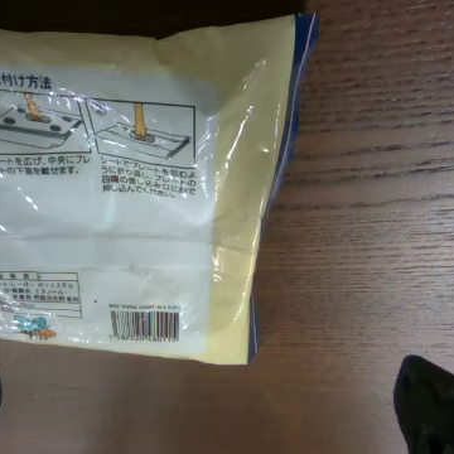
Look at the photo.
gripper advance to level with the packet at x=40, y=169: 44 millimeters.
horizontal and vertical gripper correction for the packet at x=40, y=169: Left 45 millimeters, up 36 millimeters.
